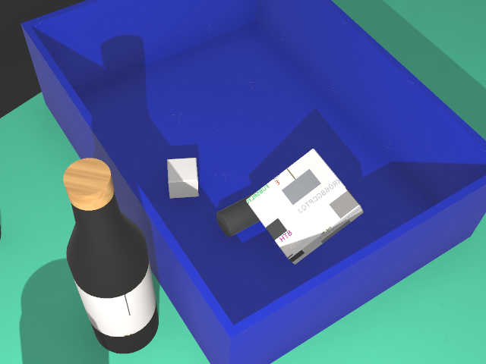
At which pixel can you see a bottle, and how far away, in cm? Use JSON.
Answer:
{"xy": [109, 261], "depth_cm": 45.7}

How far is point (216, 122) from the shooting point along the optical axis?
2.434 ft

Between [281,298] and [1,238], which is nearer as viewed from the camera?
[281,298]

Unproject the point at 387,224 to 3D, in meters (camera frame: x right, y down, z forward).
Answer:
(0.151, 0.044, 0.669)

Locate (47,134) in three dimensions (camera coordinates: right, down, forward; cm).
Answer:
(-22.2, -5.4, 72.5)

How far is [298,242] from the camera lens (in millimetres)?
591

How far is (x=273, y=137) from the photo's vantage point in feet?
2.401

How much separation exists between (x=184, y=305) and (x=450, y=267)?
274 millimetres

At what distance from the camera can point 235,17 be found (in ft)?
2.692

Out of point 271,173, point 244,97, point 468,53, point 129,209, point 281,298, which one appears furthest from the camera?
point 468,53

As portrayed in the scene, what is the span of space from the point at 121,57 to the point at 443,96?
0.393m

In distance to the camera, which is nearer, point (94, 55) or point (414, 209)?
point (414, 209)

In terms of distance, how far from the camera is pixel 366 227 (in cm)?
66.6

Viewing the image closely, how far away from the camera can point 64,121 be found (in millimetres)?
687

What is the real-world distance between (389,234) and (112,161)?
0.803 ft

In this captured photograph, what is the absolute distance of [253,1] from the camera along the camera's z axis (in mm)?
818

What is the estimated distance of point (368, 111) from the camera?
0.714 m

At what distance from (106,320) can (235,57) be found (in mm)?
406
